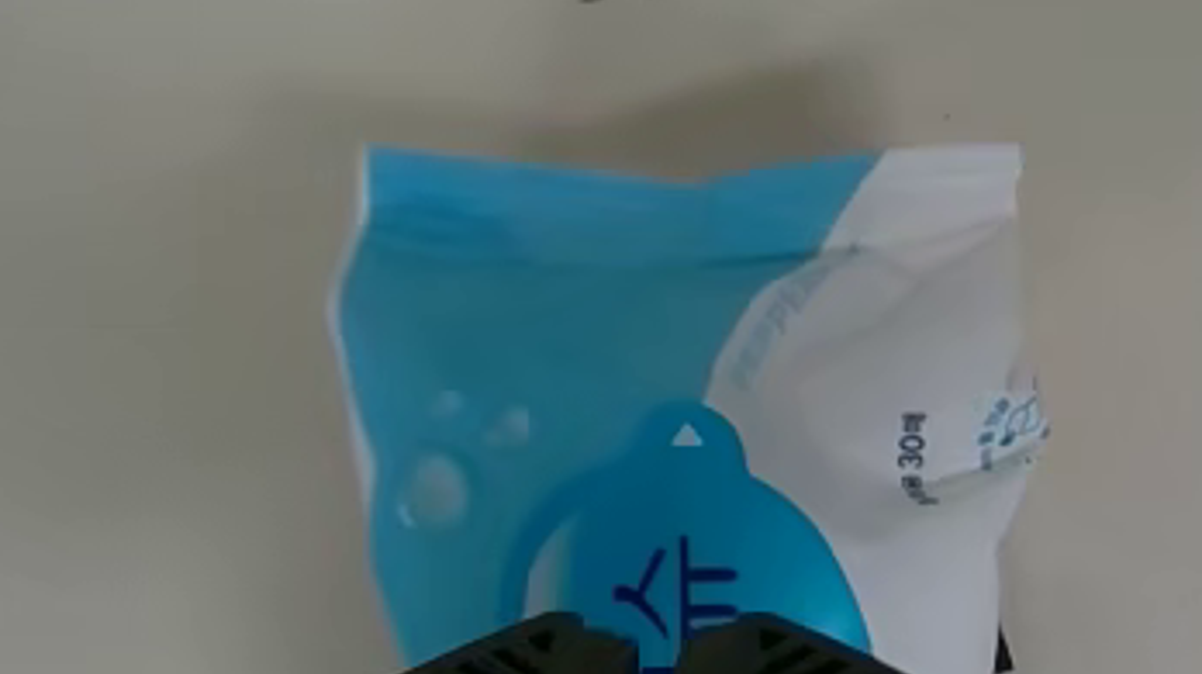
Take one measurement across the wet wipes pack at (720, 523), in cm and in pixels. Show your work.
Real size ≈ 7.5 cm
Edges: (372, 526), (1008, 522)
Apparent size = √((1008 − 372)² + (526 − 522)²) = 636 px
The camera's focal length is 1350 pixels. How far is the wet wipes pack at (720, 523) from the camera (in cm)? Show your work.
Depth = focal length × real size ÷ apparent size = 1350 × 7.5 ÷ 636 = 15.9 cm
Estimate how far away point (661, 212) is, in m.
0.16
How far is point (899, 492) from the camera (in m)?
0.16
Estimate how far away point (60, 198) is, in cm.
19.8
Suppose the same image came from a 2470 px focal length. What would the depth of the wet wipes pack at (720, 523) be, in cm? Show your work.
Depth = focal length × real size ÷ apparent size = 2470 × 7.5 ÷ 636 = 29.1 cm
